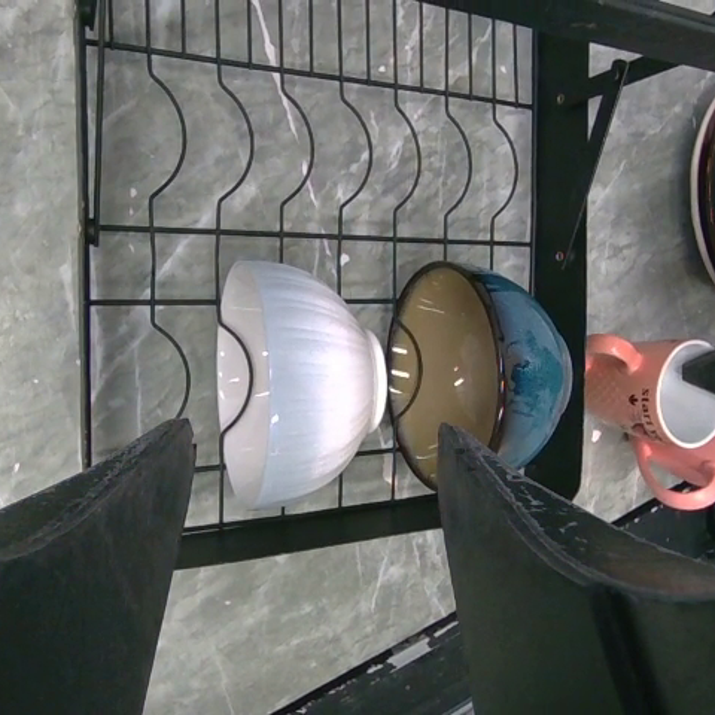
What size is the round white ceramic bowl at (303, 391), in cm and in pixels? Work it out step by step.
Real size ~ 9.8 cm
Edges: (302, 271), (302, 495)
Size in the image = 495 - 271 = 224 px
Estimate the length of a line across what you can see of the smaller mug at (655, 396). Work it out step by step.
Real size ~ 6.2 cm
Edges: (653, 439), (659, 341)
Size in the image = sqrt((659 - 653)**2 + (439 - 341)**2) = 98 px
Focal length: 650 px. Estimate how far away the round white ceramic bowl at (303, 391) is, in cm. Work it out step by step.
Distance = focal length * real size / size in the image = 650 * 9.8 / 224 = 28.4 cm
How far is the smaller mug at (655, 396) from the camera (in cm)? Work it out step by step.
Distance = focal length * real size / size in the image = 650 * 6.2 / 98 = 41.1 cm
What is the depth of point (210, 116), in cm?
35.9
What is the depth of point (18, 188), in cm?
32.4
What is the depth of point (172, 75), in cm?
35.0
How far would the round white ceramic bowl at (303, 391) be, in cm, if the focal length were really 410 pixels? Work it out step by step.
Distance = focal length * real size / size in the image = 410 * 9.8 / 224 = 17.9 cm
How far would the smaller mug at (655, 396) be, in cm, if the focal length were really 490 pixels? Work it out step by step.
Distance = focal length * real size / size in the image = 490 * 6.2 / 98 = 31.0 cm
